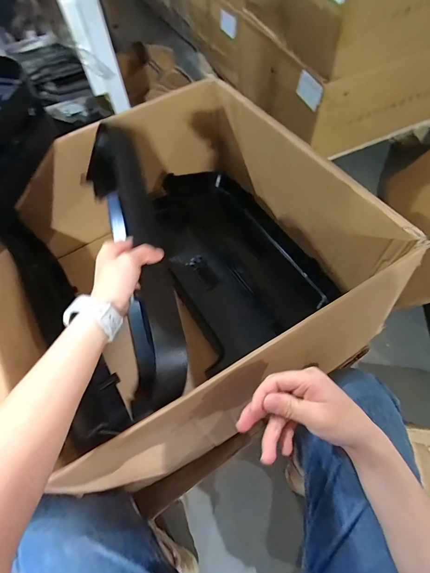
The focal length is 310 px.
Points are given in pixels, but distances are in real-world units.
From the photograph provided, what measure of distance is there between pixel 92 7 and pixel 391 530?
3.153ft

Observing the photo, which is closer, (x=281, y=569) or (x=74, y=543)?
(x=74, y=543)

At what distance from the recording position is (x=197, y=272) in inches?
28.87

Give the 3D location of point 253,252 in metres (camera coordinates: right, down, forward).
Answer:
(0.092, -0.080, 0.740)

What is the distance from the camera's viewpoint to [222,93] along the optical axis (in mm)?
641

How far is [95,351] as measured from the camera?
12.83 inches

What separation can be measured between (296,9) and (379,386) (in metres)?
1.029

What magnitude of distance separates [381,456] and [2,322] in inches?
19.57

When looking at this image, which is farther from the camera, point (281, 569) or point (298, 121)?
point (298, 121)

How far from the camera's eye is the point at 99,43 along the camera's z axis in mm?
681

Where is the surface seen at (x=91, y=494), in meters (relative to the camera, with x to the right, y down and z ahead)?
(-0.159, 0.268, 0.403)

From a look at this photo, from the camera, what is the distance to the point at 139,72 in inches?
53.71

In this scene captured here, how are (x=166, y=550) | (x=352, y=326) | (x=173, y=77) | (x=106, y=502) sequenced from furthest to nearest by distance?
(x=173, y=77)
(x=166, y=550)
(x=352, y=326)
(x=106, y=502)

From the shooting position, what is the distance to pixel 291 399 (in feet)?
1.046

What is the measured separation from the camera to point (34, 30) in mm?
1833

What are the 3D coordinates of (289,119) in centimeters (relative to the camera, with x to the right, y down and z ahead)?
(25.7, -57.4, 107.3)

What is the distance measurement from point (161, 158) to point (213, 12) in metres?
0.980

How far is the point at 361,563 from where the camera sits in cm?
33.9

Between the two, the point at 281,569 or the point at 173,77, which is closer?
the point at 281,569

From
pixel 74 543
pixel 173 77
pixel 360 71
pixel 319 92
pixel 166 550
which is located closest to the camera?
pixel 74 543

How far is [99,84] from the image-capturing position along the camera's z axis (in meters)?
0.737

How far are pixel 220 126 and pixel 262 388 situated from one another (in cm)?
62.5

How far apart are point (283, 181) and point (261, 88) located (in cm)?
70.3
